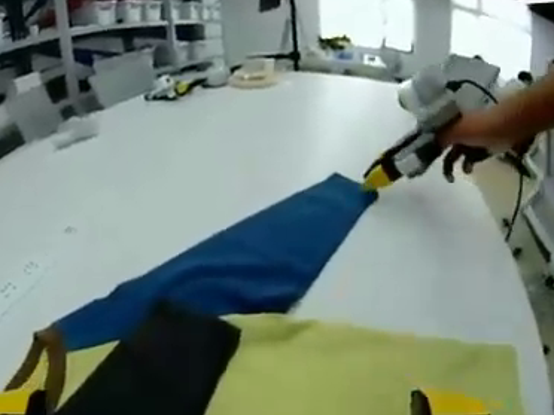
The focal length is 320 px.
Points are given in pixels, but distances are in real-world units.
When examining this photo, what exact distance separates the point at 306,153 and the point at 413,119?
1.675ft

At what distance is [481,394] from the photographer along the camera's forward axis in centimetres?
18.7

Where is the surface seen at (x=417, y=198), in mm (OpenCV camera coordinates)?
(219, -20, 458)

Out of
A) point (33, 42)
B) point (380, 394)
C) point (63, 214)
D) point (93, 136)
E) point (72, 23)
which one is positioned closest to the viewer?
point (380, 394)

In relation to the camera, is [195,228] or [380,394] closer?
[380,394]

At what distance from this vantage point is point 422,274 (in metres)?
0.313

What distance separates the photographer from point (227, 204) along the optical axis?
1.386 ft

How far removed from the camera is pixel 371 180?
43.5cm

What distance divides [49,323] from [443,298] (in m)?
0.395

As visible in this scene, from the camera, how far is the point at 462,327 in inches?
9.83

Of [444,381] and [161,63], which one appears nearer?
[444,381]

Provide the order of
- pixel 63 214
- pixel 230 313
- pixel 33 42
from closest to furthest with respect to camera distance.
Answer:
pixel 230 313 < pixel 63 214 < pixel 33 42

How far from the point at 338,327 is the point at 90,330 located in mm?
219

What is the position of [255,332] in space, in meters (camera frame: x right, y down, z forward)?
(-0.016, 0.100, 0.239)

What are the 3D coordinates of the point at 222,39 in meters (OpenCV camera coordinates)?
(-0.749, -2.672, 4.432)

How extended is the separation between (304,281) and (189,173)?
0.993ft

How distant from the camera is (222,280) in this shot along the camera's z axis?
11.61 inches

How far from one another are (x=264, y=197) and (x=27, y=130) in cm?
184.9

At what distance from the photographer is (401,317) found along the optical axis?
262 millimetres

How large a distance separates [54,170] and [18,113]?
1478 mm

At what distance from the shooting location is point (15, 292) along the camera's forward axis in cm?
26.2

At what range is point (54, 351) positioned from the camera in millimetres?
201

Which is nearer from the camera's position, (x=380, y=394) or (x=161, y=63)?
(x=380, y=394)
